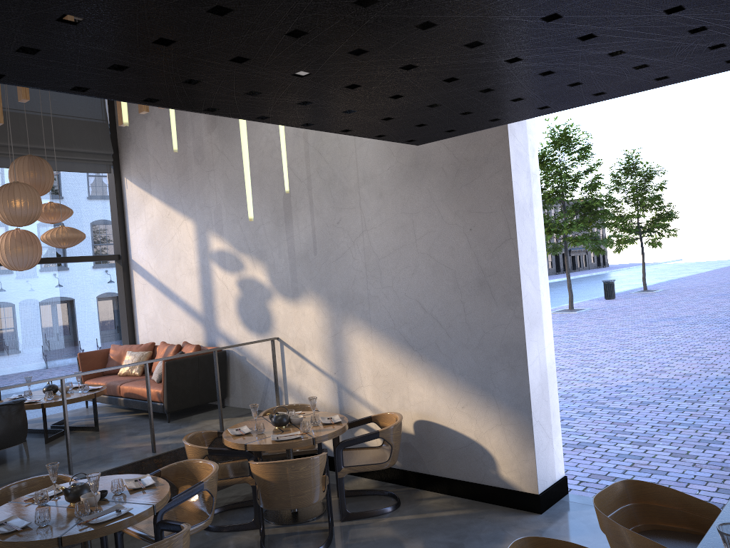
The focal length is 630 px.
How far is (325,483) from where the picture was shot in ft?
16.1

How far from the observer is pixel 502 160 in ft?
16.7

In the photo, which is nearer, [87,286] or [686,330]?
[87,286]

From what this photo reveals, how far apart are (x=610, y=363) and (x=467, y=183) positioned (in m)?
7.65

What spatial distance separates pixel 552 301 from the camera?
28951 mm

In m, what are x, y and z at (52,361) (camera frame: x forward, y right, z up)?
(8.43, -4.17, -1.16)

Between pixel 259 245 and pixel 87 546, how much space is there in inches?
150

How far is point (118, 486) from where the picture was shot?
4082 mm

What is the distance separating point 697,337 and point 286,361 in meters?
10.6

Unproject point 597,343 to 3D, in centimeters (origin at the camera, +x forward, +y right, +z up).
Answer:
(1418, 520, -156)

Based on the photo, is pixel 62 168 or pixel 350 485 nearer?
pixel 350 485

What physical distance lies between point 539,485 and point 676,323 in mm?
13179

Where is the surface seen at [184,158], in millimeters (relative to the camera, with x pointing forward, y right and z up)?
(8028, -2295, 1462)

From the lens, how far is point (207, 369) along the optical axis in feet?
24.3

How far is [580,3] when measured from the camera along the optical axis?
0.59m

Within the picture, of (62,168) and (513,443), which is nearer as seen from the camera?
(513,443)

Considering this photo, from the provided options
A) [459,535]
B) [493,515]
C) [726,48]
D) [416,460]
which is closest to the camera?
[726,48]

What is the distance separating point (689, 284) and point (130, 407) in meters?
29.6

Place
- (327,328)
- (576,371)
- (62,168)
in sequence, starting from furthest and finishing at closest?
(576,371), (62,168), (327,328)

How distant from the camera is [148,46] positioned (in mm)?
602

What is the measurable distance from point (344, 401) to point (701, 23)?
19.7 ft

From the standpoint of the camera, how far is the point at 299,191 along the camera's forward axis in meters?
6.67

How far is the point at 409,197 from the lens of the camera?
225 inches
